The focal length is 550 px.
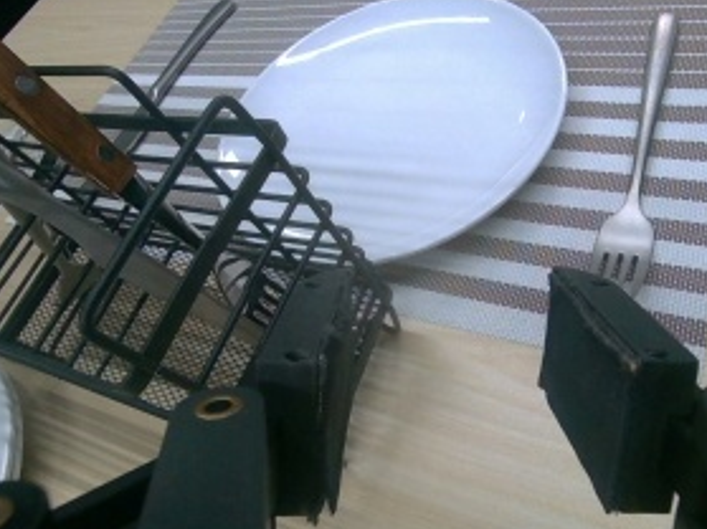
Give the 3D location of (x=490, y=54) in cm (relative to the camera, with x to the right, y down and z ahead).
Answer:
(7.9, -12.1, 31.3)

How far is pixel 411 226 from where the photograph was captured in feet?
0.885

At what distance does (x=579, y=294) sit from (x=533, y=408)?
13.9cm

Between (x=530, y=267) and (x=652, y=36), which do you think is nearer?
(x=530, y=267)

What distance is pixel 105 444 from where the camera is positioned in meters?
0.281

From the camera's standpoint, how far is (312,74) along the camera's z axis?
36.0 cm

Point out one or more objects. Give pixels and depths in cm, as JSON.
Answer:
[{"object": "fork", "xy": [627, 234], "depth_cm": 22.6}]

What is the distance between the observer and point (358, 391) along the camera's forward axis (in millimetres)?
244

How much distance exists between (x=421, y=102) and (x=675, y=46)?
0.449 ft

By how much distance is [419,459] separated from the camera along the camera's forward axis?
219 mm

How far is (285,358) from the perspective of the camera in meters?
0.076

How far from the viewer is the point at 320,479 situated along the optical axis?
0.076 metres

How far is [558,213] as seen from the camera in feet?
0.824

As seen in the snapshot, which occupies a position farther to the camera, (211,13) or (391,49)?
(211,13)

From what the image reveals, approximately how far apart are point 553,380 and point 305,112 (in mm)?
285

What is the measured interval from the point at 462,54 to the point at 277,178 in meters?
0.131

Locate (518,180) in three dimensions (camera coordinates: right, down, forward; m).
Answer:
(0.075, -0.038, 0.246)

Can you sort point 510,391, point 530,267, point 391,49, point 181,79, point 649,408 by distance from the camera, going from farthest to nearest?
point 181,79
point 391,49
point 530,267
point 510,391
point 649,408
